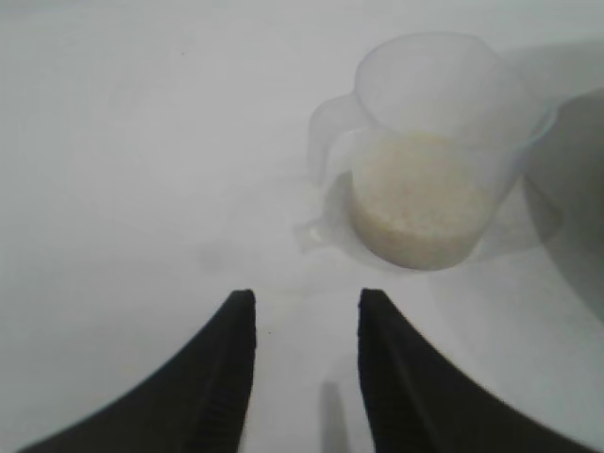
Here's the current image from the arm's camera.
[request] Determine the additional camera distance of the surface at (37, 307) over the surface at (502, 162). A rough figure will do.
[reply] The surface at (37, 307) is 41 mm farther back.
[request] depth from camera for the surface at (344, 340)
A rough figure will do.
[reply] Roughly 189 mm.
[request] Does the surface at (549, 437) sit beyond the 36 mm mark from the camera? (Y/N)
[reply] Y.
[request] How far off is the surface at (7, 52) from whoever took this picture? A rough figure will do.
[reply] The camera is 318 mm from the surface at (7, 52).
[request] Of the surface at (108, 144) and the surface at (402, 20), which lies nearer to the camera?
[reply] Should be the surface at (108, 144).
[request] How far is the surface at (402, 20) away from the surface at (7, 52)? A rough figure will do.
[reply] It's about 268 mm.
